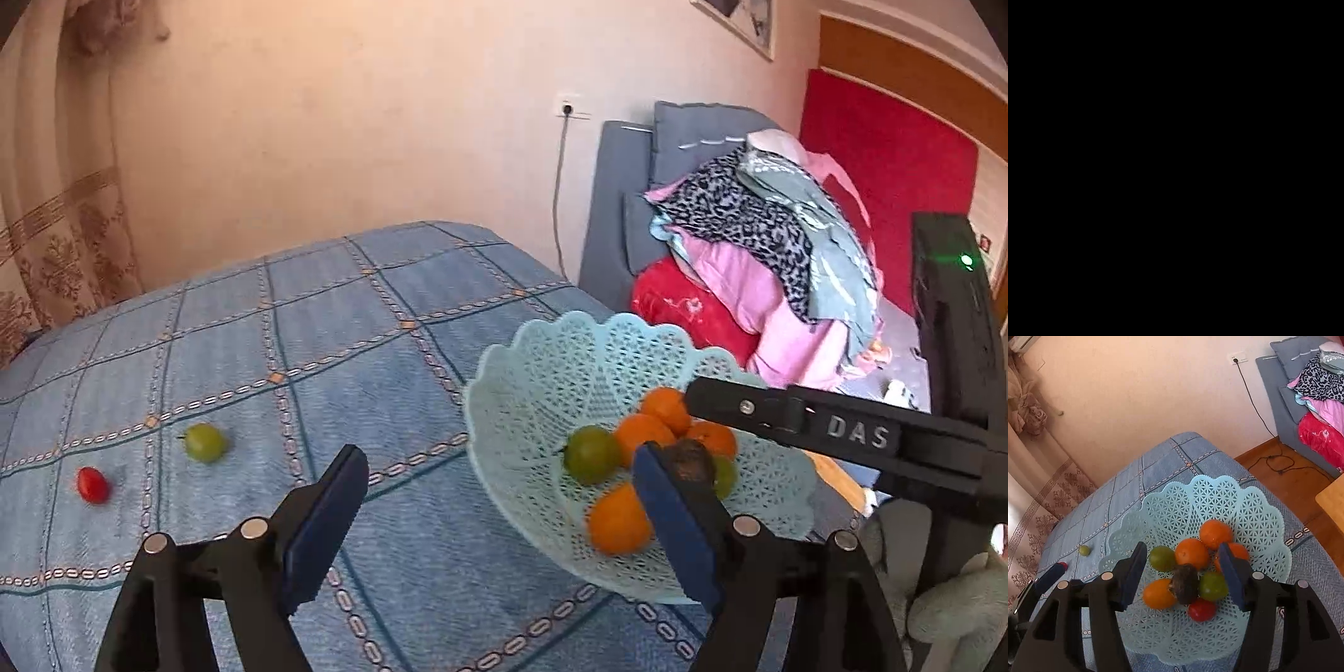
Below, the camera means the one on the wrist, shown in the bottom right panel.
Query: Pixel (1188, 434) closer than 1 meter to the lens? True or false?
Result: true
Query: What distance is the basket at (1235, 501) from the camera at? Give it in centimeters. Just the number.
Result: 18.0
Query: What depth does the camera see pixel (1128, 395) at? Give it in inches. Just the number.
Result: 34.8
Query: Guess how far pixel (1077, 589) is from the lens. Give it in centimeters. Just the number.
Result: 6.7
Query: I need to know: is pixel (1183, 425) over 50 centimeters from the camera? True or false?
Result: true
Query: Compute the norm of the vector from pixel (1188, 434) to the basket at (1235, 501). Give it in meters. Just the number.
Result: 0.364
